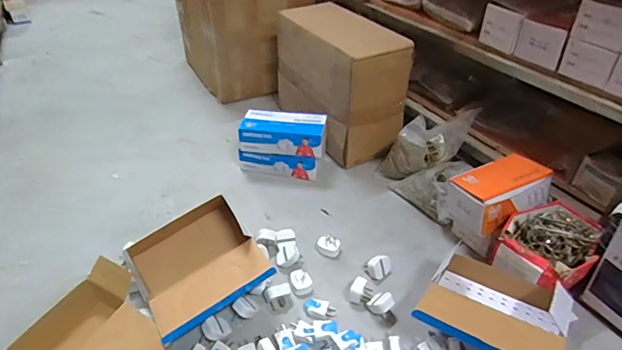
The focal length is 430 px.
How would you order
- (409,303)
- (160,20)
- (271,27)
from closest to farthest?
(409,303) < (271,27) < (160,20)

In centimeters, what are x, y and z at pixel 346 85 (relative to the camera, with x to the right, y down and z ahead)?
(8.6, -21.9, 105.6)

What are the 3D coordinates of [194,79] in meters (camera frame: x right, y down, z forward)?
(-0.449, -0.369, 1.649)

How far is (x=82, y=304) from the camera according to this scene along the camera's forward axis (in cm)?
79.9

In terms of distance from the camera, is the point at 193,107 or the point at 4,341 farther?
the point at 193,107

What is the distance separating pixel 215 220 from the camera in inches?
36.27

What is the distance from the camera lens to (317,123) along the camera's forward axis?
1.11 meters

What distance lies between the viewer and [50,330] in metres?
0.76

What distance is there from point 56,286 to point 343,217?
0.65 m

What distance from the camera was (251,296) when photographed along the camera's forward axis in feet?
2.78

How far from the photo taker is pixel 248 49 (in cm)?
134.5

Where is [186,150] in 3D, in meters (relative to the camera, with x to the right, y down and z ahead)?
(-0.370, -0.073, 1.269)

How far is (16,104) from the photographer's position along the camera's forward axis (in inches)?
57.59

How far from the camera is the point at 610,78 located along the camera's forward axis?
75.0 centimetres

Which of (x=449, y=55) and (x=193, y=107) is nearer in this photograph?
(x=449, y=55)

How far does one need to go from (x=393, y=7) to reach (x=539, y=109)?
1.520 feet

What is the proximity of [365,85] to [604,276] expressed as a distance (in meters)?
0.62

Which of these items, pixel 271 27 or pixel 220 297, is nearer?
pixel 220 297

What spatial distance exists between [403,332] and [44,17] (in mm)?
2306

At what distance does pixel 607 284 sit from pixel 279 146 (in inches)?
29.32

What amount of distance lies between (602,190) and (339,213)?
1.802 ft

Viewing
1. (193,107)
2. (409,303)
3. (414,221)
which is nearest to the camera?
(409,303)

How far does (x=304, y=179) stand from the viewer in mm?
1162
